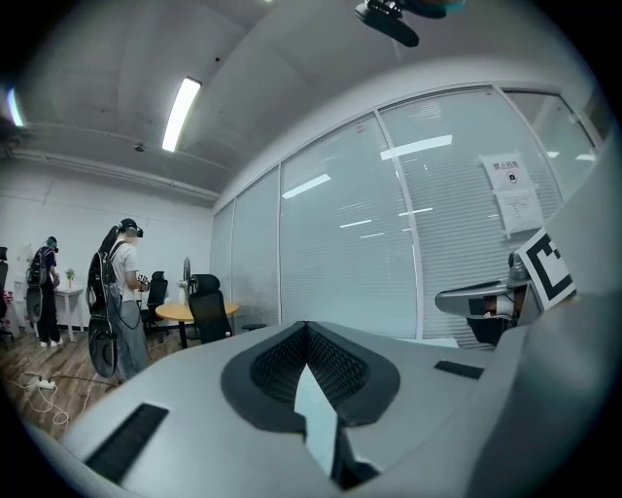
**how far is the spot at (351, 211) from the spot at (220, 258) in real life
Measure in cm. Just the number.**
236.3

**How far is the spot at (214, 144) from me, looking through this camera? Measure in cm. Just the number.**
229.9

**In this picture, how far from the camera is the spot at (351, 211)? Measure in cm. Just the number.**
98.5

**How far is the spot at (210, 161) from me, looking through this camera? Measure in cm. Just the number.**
209.0

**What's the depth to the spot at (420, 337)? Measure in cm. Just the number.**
62.4

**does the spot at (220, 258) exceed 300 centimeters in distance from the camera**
no

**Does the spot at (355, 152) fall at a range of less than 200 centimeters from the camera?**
yes

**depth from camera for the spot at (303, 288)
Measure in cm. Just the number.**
116.4

